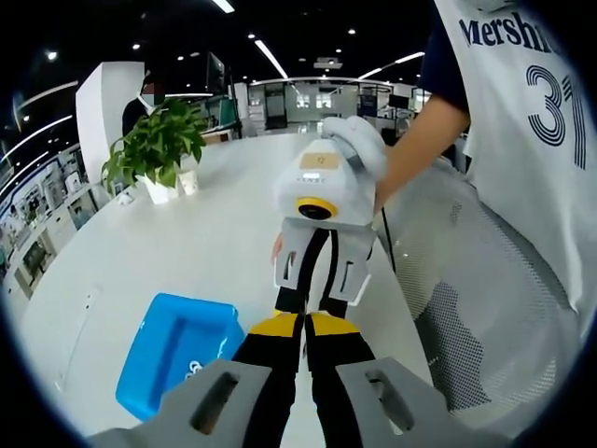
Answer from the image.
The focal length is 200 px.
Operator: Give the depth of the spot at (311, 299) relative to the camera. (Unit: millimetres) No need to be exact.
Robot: It's roughly 255 millimeters from the lens.
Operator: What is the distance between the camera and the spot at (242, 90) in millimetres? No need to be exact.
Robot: About 4896 millimeters from the camera.
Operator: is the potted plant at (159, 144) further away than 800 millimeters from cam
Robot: No.
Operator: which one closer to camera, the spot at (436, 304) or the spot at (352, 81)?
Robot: Going with the spot at (436, 304).
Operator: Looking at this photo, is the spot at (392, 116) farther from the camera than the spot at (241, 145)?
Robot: Yes.
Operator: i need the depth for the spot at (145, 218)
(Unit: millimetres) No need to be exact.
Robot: The camera is 471 millimeters from the spot at (145, 218).
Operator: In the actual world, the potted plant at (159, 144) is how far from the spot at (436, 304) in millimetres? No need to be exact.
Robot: Best guess: 660 millimeters.
